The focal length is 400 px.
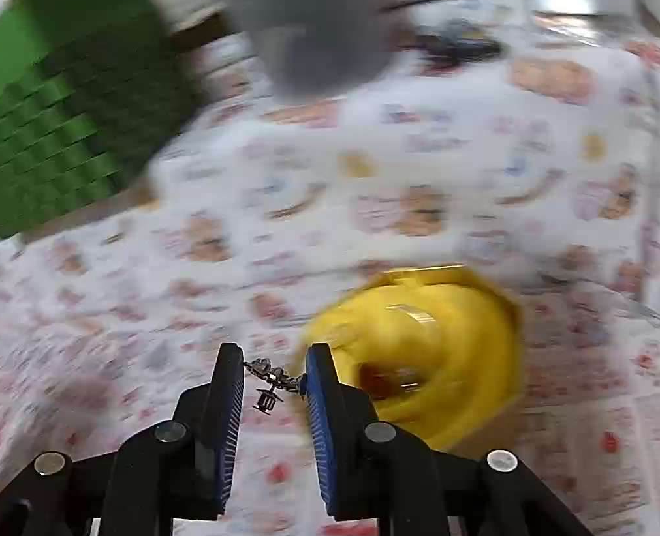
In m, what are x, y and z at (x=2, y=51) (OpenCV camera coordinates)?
(-0.174, -0.119, 0.138)

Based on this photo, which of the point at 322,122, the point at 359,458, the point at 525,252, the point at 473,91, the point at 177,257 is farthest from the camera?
the point at 177,257

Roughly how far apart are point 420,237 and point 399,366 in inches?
3.01

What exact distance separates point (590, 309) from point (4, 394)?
1.773 ft

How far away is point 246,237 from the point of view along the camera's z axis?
243mm

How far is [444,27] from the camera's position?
0.726 ft

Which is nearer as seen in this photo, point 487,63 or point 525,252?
point 487,63

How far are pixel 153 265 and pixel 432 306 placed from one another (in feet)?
0.625

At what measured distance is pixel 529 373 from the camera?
19.7cm

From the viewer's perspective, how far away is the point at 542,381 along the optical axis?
19.1cm

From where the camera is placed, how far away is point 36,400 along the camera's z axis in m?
0.286

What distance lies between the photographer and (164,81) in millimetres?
247

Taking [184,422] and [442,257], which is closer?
[184,422]

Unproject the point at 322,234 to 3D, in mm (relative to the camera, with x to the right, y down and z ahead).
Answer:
(-4, -20, 238)

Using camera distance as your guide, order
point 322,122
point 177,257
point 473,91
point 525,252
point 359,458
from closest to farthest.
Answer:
point 359,458 < point 473,91 < point 322,122 < point 525,252 < point 177,257

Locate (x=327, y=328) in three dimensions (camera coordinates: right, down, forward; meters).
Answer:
(-0.001, 0.034, 0.225)

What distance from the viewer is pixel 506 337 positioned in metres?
0.176

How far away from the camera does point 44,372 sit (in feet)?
1.054

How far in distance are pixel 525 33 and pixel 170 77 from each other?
0.808ft

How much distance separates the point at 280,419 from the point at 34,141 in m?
0.225

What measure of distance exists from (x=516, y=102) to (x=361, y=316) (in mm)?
141

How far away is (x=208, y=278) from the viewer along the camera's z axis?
0.267m

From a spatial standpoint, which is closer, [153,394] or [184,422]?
[184,422]
